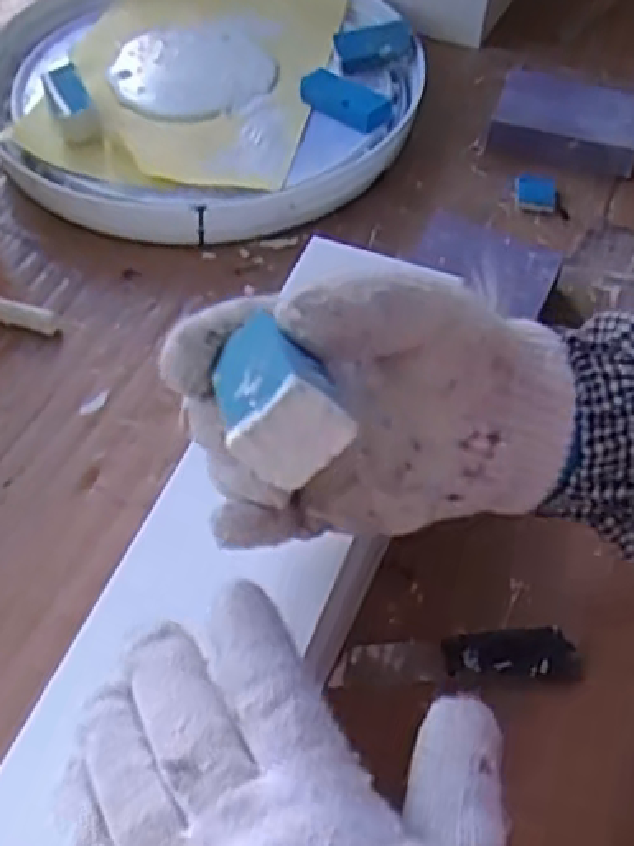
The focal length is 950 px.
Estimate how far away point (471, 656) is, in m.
0.42
